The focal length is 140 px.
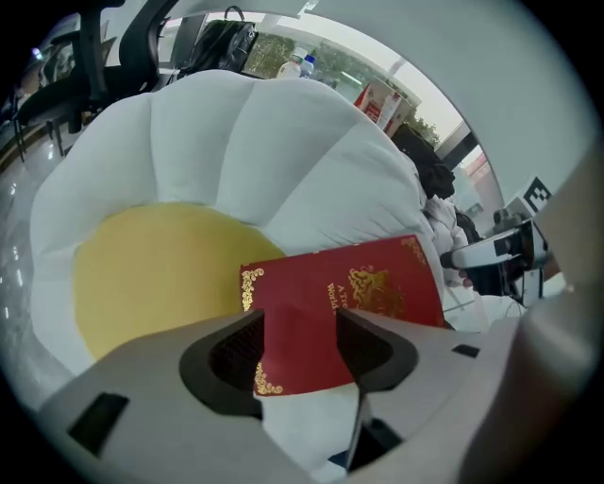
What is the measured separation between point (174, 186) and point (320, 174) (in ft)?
0.99

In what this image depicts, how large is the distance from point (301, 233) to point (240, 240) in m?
0.12

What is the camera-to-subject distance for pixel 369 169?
0.779 feet

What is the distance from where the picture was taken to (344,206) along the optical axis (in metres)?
0.26

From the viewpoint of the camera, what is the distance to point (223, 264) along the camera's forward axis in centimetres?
22.6

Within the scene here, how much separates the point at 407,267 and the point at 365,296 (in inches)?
2.44

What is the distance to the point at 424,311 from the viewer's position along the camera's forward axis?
0.410ft

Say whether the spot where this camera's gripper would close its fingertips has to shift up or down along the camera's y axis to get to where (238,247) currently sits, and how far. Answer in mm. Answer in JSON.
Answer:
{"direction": "up", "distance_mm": 43}

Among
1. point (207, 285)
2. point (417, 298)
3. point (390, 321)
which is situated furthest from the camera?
point (207, 285)

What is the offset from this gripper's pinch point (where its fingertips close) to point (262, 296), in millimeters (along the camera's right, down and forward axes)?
(-56, 15, 58)

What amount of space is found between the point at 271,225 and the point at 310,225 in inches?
3.32

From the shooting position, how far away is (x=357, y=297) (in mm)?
159

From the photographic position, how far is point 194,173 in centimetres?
23.4

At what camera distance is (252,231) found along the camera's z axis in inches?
11.69

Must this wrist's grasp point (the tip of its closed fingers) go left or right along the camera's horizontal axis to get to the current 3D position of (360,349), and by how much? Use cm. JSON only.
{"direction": "right", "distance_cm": 2.5}

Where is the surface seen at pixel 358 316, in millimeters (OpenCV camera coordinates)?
(35, 45, 77)

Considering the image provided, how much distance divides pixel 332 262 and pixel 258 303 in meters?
0.11

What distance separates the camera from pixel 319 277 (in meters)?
0.17

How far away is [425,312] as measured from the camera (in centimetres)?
12.5

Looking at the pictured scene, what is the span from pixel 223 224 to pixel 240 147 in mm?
158

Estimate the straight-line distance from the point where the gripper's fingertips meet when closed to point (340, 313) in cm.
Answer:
2.9

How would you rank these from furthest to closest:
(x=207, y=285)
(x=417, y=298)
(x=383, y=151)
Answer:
(x=383, y=151) → (x=207, y=285) → (x=417, y=298)

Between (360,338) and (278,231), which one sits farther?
(278,231)

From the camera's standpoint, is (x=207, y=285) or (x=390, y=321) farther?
(x=207, y=285)

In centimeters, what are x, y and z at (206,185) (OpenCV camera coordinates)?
(-19.9, -11.7, 25.5)

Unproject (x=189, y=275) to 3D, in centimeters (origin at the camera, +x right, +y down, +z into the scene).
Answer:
(-17.6, 5.3, 18.8)

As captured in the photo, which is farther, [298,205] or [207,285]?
[298,205]
